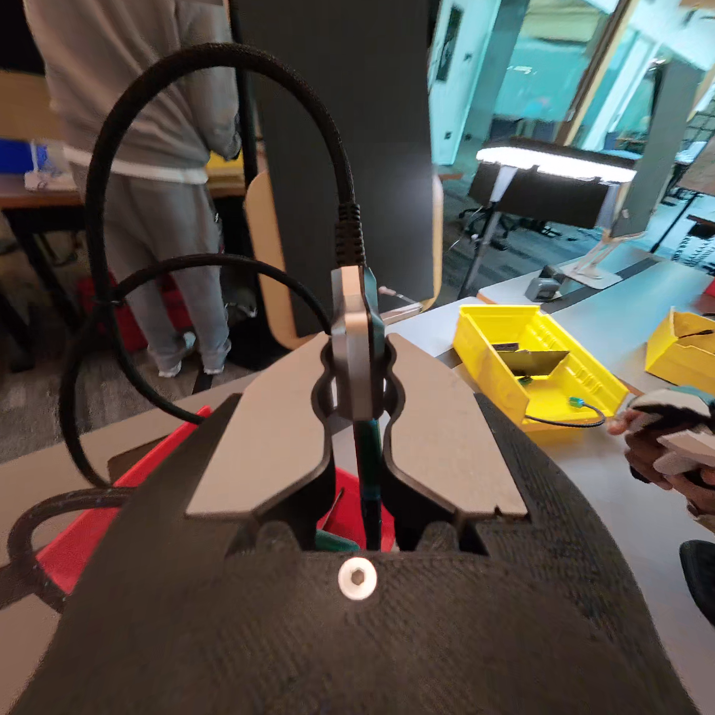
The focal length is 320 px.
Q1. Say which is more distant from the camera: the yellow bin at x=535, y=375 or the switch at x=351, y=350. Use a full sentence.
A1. Of the two, the yellow bin at x=535, y=375 and the switch at x=351, y=350, the farther is the yellow bin.

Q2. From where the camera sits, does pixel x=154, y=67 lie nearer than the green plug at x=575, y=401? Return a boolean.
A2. True

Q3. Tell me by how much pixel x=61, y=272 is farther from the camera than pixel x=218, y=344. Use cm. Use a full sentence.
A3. Pixel x=61, y=272 is more remote from the camera than pixel x=218, y=344 by 51.4 cm.

